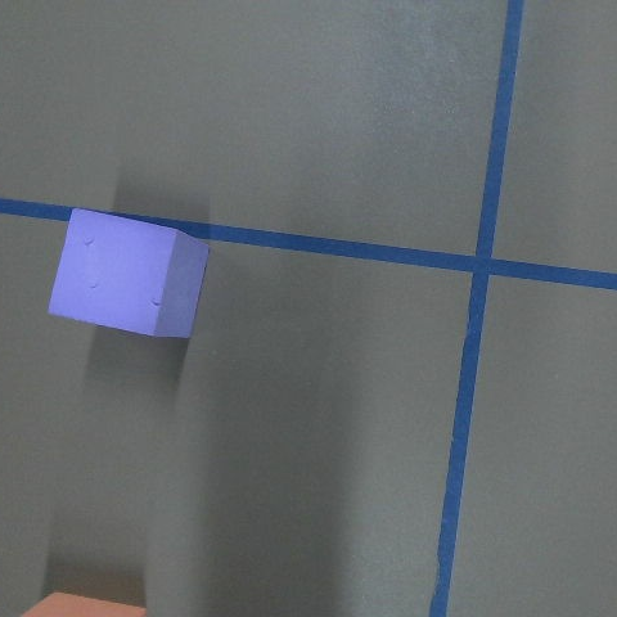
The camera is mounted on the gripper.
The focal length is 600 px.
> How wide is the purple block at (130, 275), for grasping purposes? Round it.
That'd be about 8 centimetres.
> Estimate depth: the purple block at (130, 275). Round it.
Roughly 33 centimetres from the viewpoint.
